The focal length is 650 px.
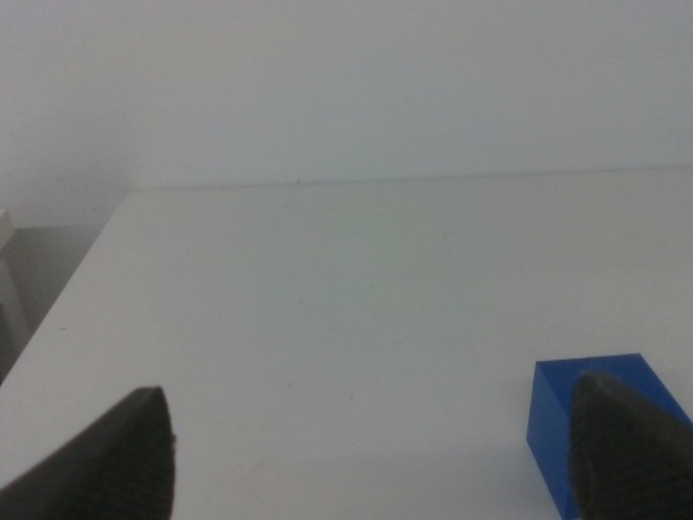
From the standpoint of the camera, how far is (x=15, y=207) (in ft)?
2.084

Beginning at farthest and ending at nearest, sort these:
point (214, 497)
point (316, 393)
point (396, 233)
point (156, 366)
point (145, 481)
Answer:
point (396, 233)
point (156, 366)
point (316, 393)
point (214, 497)
point (145, 481)

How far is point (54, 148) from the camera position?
607mm

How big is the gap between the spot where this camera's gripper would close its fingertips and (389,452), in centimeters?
22.1

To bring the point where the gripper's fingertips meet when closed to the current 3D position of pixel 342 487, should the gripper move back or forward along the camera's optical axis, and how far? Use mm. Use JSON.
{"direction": "forward", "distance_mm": 193}

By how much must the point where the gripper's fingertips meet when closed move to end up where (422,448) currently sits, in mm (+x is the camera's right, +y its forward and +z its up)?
(33, 212, -65)

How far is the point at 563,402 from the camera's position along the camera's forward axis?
11.23 inches

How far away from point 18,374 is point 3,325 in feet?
0.811

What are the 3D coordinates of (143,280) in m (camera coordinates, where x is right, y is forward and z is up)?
(-0.149, 0.485, -0.015)

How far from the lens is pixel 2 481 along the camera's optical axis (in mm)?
322

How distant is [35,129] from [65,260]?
0.137m

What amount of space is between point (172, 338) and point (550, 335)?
239 millimetres

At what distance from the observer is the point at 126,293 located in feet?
1.548

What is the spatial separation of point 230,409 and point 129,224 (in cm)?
26.9

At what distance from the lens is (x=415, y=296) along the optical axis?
453 millimetres

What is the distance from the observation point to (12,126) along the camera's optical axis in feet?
1.955

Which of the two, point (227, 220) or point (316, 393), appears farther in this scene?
point (227, 220)

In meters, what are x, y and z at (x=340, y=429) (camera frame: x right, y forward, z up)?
(-0.003, 0.345, -0.090)

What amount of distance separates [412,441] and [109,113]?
420 mm

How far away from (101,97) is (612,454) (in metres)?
0.575

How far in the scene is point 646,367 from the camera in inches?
11.91

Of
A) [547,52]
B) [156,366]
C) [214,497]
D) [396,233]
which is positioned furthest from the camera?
[547,52]

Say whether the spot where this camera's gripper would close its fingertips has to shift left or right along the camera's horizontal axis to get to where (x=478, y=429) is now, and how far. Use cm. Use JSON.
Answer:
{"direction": "right", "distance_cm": 6.3}

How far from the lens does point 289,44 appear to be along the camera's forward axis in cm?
56.4

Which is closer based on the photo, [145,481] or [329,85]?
[145,481]

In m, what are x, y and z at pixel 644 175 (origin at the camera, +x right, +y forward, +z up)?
(0.280, 0.615, 0.079)

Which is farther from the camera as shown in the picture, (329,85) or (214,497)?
(329,85)
